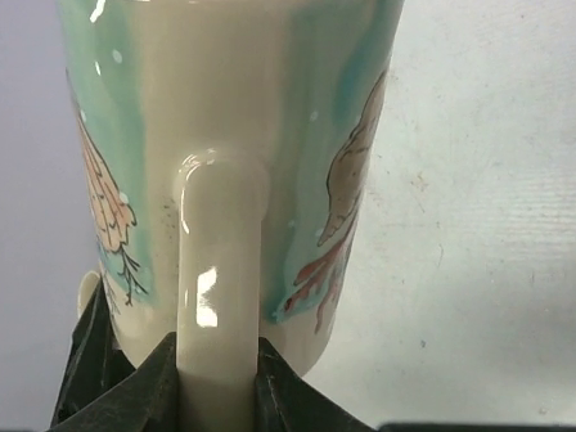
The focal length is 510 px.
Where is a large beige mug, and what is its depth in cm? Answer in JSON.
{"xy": [228, 90], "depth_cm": 10.7}
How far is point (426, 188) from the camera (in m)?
0.391
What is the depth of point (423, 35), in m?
0.391
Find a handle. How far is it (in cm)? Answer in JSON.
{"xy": [223, 187], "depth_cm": 11.4}
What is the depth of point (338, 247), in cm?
15.4
